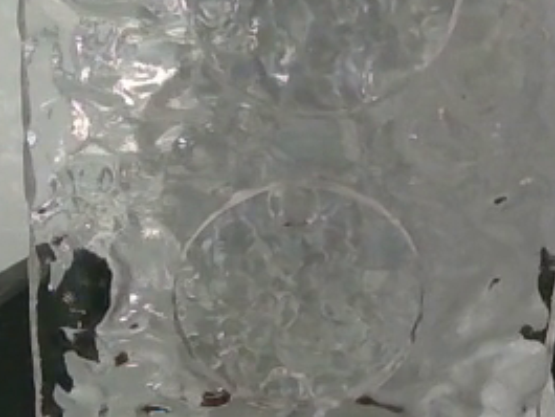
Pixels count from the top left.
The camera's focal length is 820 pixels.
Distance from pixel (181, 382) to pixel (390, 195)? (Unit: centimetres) About 4.0 cm, straight-line.
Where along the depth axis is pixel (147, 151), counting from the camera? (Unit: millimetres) It's 110 mm away.
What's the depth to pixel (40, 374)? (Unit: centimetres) Close to 12.0 cm.
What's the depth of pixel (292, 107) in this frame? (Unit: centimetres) Somewhere near 10.8 cm.
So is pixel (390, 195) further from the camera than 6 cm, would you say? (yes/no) yes
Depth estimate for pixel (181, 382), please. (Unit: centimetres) 11.9 cm or so.
